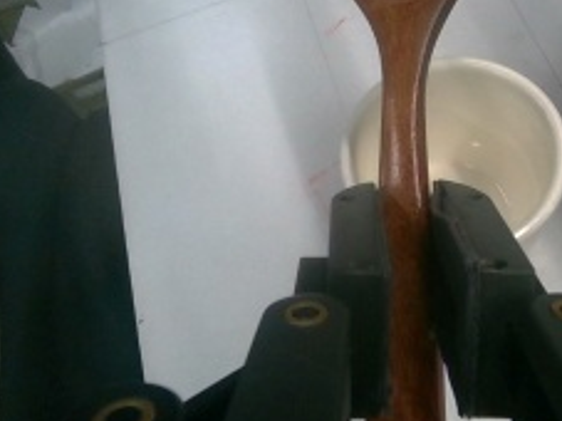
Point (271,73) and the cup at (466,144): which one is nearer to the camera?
the cup at (466,144)

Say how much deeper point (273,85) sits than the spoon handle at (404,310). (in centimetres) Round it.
17 centimetres

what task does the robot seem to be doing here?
it seems to be moving a brown wooden utensil near a round cream container, maybe putting it in or taking it out.

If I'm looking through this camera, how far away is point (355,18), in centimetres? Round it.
26 centimetres

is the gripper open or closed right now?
it's closed on something brown and wooden.

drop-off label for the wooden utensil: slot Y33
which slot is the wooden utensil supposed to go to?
it's supposed to go to slot Y33.

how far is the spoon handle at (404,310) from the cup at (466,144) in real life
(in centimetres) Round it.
12 centimetres

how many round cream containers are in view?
there's just one round cream container.

